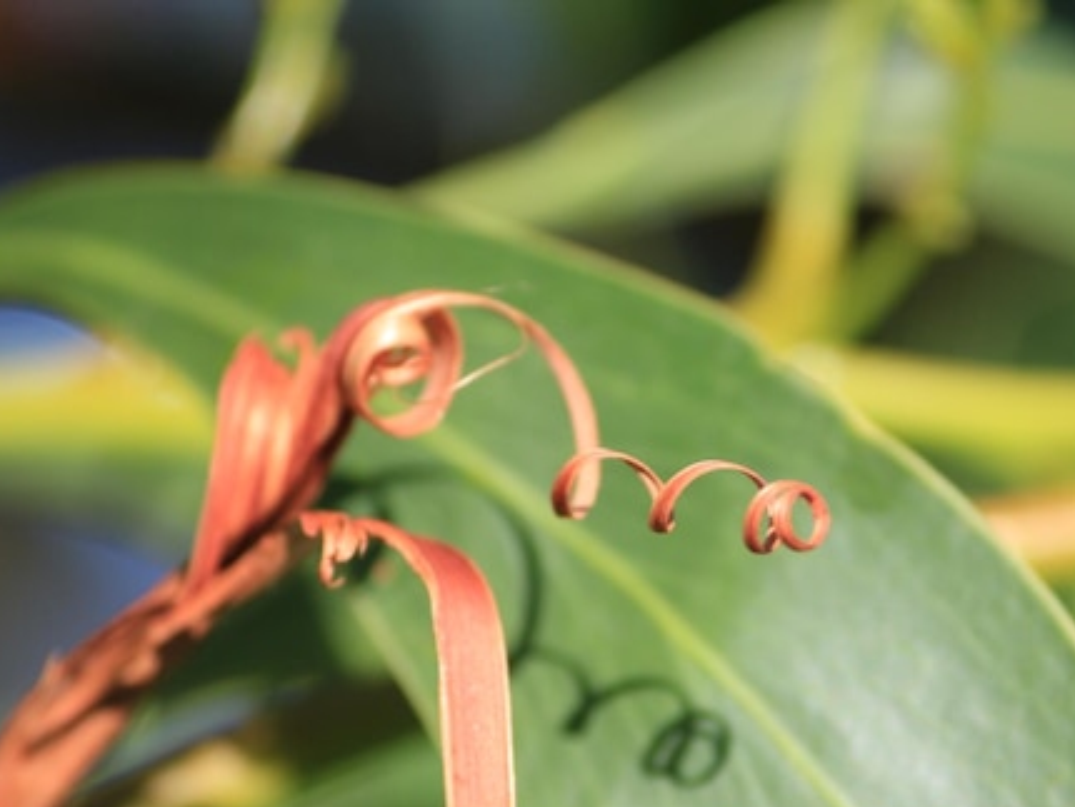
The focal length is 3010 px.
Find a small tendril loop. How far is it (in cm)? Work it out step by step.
Position in the image: (663, 498)
Edge pixels: (556, 475), (831, 520)
Span in the image = sqrt((831 - 556)^2 + (520 - 475)^2) = 279 px
Actual span: about 2.0 cm
Depth = focal length * actual span / span in the image = 3010 * 2.0 / 279 = 21.6 cm
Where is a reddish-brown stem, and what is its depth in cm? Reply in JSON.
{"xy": [66, 748], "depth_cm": 22.0}
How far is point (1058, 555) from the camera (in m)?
0.27
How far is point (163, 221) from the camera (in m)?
0.27
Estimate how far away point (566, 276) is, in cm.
24.6
